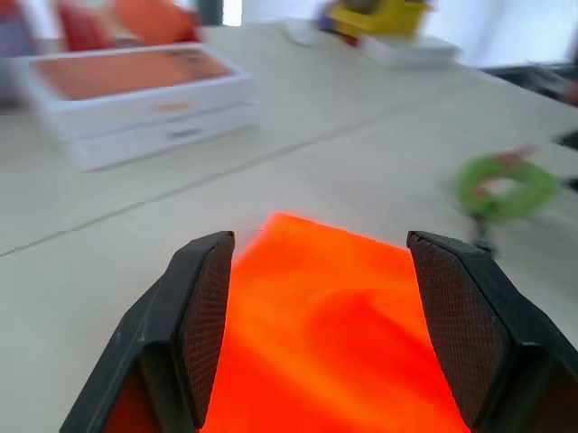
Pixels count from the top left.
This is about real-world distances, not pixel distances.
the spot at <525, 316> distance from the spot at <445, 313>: 0.020 metres
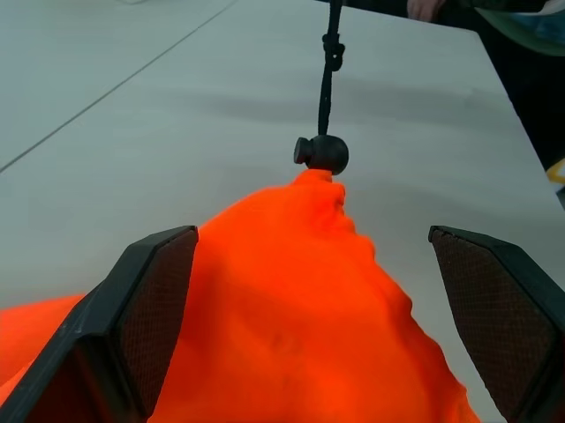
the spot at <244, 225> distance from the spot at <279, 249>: 0.015 metres
